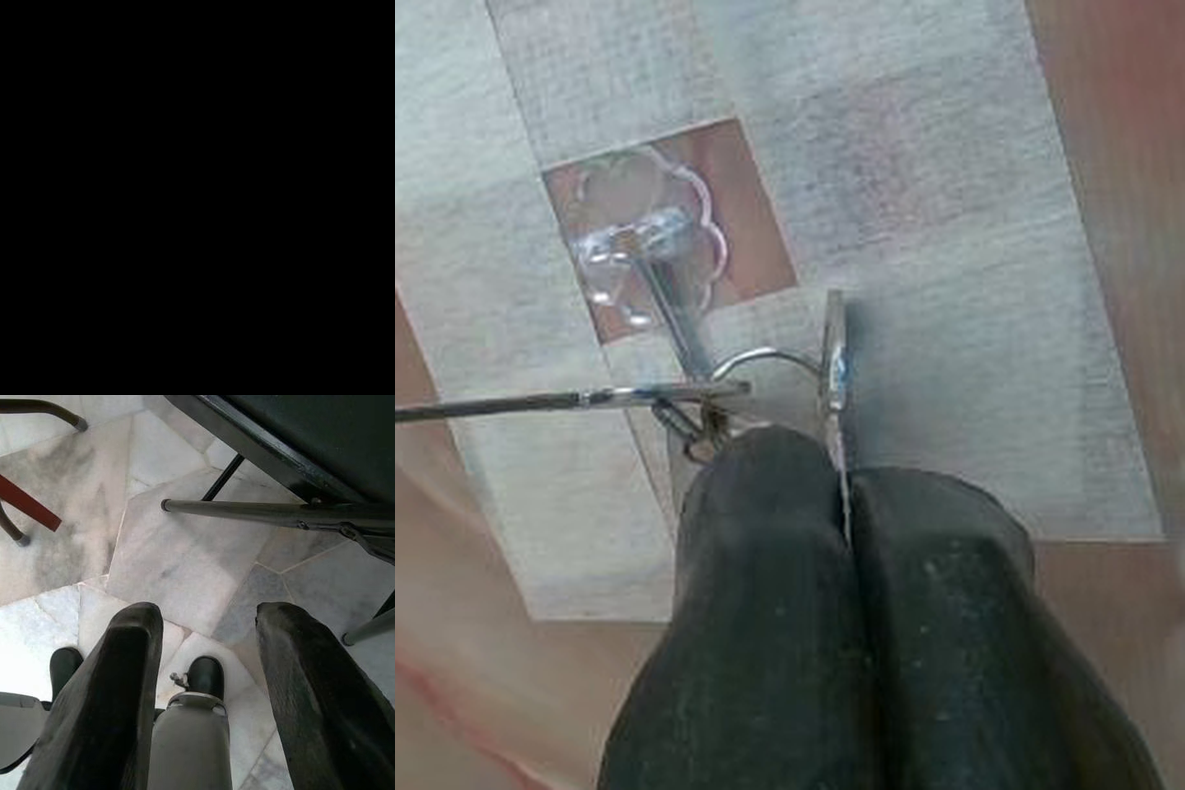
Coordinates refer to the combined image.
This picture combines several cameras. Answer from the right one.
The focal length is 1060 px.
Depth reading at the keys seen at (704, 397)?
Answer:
About 0.144 m.
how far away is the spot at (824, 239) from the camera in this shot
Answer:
About 0.129 m.
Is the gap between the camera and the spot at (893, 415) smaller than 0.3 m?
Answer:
Yes.
